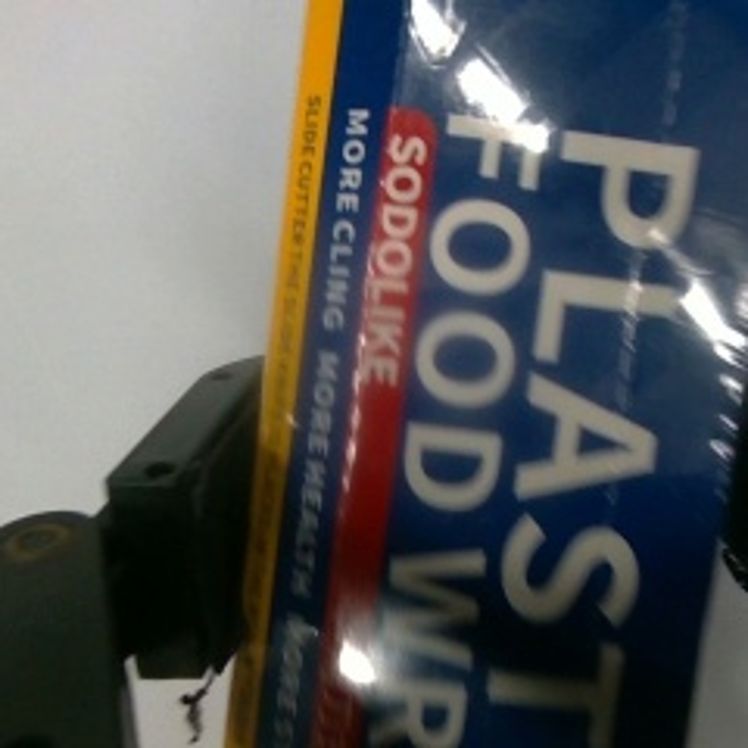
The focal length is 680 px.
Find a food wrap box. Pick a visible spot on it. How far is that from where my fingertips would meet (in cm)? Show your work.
Where the fingertips would meet: at (475, 425), depth ≈ 11.2 cm
Food wrap box: at (537, 144), depth ≈ 7.0 cm
Forward = object depth - fingertip depth = 7.0 - 11.2 = -4.2 cm
Right of the fingertips ≈ 0.3 cm
Down from the fingertips ≈ -3.2 cm
Distance = √(forward² + right² + down²) = √((-4.2)² + 0.3² + (-3.2)²) = 5.3 cm
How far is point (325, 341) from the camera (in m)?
0.074
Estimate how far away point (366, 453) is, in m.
0.073
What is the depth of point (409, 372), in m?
0.072
